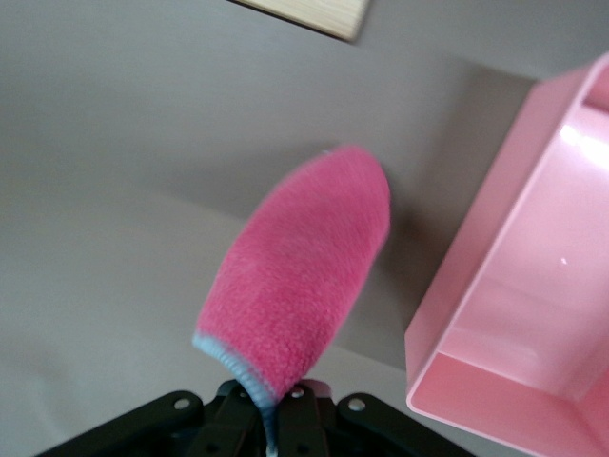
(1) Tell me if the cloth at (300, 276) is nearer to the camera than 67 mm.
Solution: no
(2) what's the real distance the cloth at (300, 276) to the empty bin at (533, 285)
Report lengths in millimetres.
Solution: ~352 mm
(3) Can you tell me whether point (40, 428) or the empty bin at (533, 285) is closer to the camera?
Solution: the empty bin at (533, 285)
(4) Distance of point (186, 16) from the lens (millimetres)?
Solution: ~352 mm
